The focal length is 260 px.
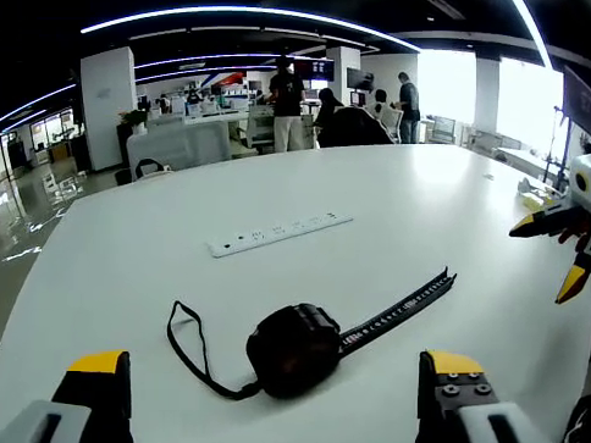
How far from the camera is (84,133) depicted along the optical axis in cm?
362.7

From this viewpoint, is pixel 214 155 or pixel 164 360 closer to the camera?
pixel 164 360

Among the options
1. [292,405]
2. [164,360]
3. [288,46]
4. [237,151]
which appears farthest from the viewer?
[288,46]

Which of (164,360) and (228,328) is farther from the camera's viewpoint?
(228,328)

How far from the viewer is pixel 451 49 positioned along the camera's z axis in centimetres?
386.1

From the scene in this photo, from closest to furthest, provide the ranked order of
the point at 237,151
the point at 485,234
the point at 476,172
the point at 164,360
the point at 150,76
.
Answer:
the point at 164,360 < the point at 485,234 < the point at 476,172 < the point at 237,151 < the point at 150,76

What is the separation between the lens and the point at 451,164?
1.061m

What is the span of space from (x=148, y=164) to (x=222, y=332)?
2.640 feet

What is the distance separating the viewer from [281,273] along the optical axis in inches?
14.92

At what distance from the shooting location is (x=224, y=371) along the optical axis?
23.3 centimetres

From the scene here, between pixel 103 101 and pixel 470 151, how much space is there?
5.597 meters

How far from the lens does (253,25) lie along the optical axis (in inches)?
156.16

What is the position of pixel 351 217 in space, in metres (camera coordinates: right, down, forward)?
(0.118, -0.008, 0.537)

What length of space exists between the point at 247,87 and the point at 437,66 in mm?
4496

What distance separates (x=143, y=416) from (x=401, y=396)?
0.265 meters

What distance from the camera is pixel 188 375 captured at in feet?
0.731

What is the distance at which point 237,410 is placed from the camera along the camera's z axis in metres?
0.193

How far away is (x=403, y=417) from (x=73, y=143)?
6047 millimetres

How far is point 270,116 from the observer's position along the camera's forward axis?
294.9 cm

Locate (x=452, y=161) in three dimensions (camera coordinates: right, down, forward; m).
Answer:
(0.797, -0.313, 1.111)

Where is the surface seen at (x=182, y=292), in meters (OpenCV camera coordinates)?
(-0.164, 0.102, 0.338)

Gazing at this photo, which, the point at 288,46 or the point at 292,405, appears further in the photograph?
the point at 288,46

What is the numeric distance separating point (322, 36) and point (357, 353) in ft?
19.919
